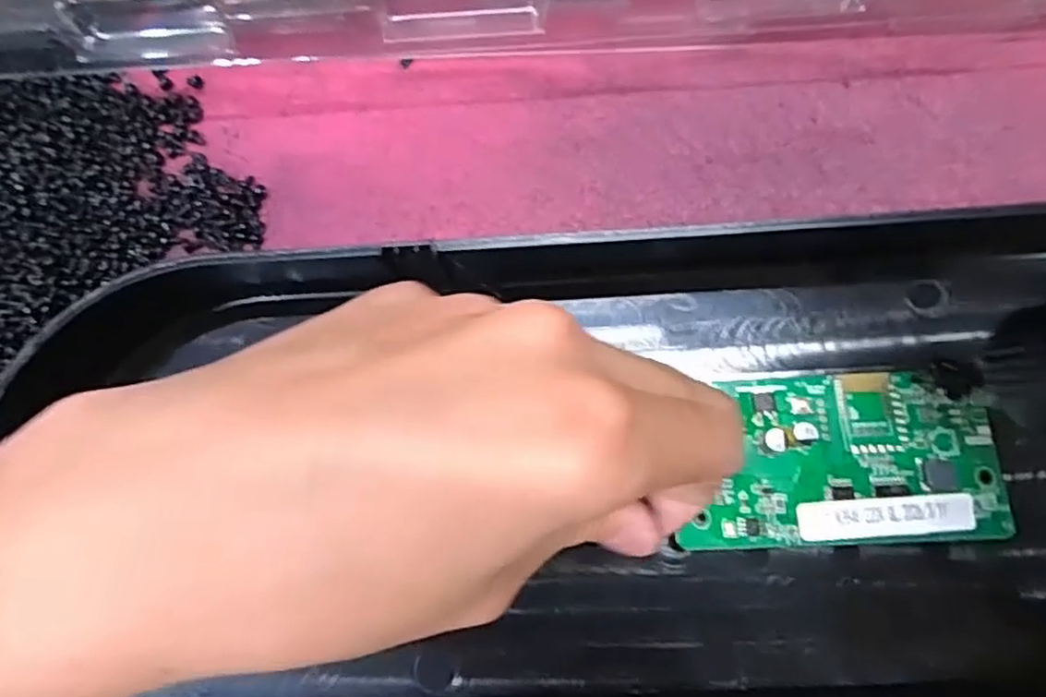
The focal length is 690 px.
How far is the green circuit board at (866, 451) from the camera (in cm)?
20.5
